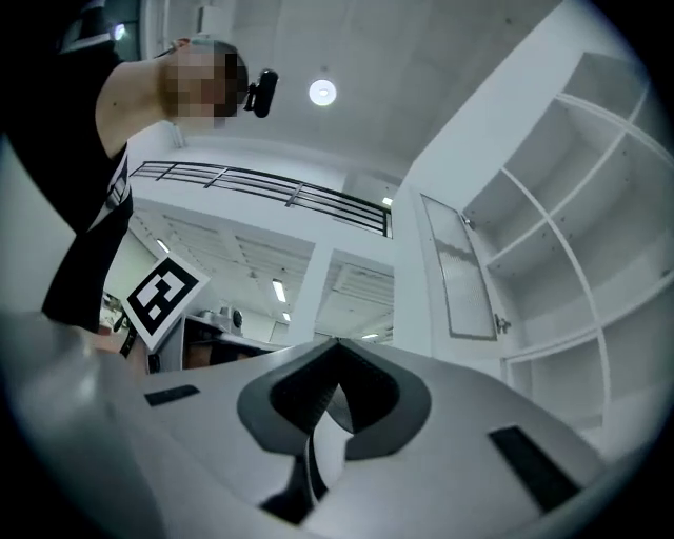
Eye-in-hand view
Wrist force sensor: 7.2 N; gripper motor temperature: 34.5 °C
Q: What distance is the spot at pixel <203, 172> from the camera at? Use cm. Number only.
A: 223
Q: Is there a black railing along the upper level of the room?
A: Yes, a black railing runs along the upper level.
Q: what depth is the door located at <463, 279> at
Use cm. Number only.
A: 39
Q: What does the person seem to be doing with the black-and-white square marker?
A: Holding it up, perhaps for camera calibration
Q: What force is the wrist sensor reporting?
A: The wrist sensor is reporting a force of 7.2 N.
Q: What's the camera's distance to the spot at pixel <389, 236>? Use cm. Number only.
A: 245
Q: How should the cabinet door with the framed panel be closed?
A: Swing it gently on its hinges
